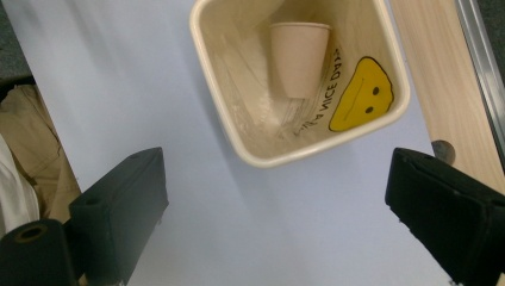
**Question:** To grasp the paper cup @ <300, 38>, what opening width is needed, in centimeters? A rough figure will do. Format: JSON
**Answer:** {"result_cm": 6}

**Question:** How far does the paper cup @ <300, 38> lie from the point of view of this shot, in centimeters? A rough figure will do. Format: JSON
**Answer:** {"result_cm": 30}

